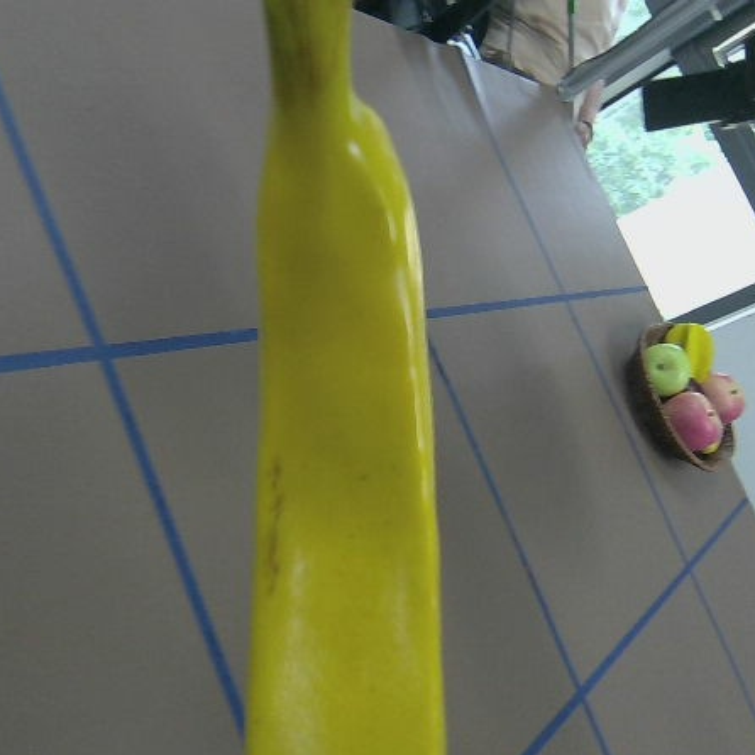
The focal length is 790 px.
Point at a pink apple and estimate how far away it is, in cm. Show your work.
Position in the image: (693, 415)
Opposite edges: (677, 394), (711, 445)
Span in the image = sqrt((711 - 677)^2 + (445 - 394)^2) = 61 px
Actual span ≈ 8.6 cm
Distance from the camera = focal length * actual span / span in the image = 790 * 8.6 / 61 = 111.4 cm
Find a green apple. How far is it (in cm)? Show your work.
Position in the image: (666, 359)
Opposite edges: (663, 344), (673, 392)
Span in the image = sqrt((673 - 663)^2 + (392 - 344)^2) = 49 px
Actual span ≈ 7.1 cm
Distance from the camera = focal length * actual span / span in the image = 790 * 7.1 / 49 = 114.5 cm
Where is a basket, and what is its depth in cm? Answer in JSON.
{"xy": [644, 396], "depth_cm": 114.6}
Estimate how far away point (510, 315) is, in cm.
95.2
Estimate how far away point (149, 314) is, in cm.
54.4
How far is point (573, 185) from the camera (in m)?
1.292
